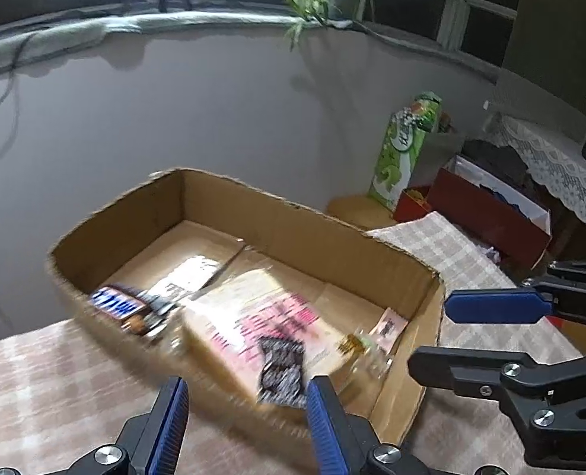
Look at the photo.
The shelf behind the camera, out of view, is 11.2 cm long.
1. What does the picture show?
An open cardboard box holding several packets sits on a checked cloth, with dark gripper fingers at the edges and a grey wall behind.
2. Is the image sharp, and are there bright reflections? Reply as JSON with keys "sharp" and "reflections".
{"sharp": false, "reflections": true}
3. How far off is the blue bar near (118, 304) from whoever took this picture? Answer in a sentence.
The distance between the lens and the blue bar near (118, 304) is 21.5 centimeters.
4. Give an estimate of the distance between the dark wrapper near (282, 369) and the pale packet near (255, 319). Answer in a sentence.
The distance of the dark wrapper near (282, 369) from the pale packet near (255, 319) is about 4.6 centimeters.
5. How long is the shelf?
The shelf is 11.2 cm long.
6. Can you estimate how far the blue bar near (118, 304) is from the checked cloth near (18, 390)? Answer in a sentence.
The straight-line distance between the checked cloth near (18, 390) and the blue bar near (118, 304) is 10.0 centimeters.
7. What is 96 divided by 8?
96 divided by 8 is 12.
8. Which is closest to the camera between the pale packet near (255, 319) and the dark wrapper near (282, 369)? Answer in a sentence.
Out of the pale packet near (255, 319) and the dark wrapper near (282, 369), closest to the camera is the dark wrapper.
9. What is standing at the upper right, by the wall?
It is a tall green and white packet.
